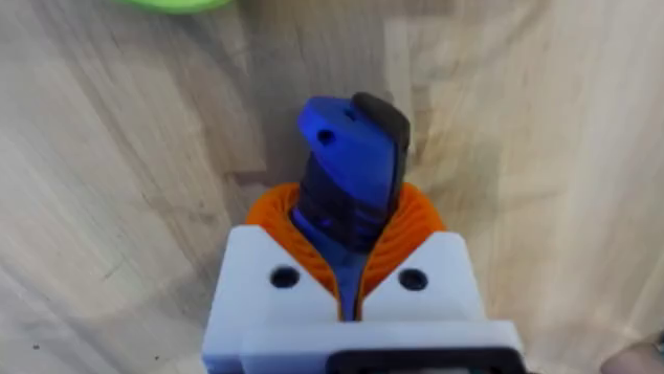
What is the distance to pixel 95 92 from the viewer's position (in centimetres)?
16.6

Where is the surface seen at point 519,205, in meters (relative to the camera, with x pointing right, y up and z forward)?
(0.120, -0.012, 0.244)

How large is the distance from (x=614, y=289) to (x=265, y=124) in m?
0.320

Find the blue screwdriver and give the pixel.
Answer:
(353, 176)

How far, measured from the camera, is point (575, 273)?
0.296 meters

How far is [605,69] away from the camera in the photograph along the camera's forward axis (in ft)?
0.642

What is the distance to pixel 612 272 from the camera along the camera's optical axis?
0.303m

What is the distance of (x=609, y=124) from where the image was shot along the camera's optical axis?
216mm

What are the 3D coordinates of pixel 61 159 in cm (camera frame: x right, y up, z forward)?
(-12.7, 1.3, 18.2)

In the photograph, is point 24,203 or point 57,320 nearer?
point 24,203

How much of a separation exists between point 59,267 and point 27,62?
118 mm

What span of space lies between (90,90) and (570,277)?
33.7cm

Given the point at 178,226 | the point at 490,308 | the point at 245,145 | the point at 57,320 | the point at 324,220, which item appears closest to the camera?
the point at 324,220

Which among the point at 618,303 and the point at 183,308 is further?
the point at 618,303

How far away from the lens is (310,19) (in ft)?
0.531

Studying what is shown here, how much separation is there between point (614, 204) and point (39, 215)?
0.345 m

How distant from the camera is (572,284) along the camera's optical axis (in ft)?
0.996

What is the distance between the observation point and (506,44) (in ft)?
0.592
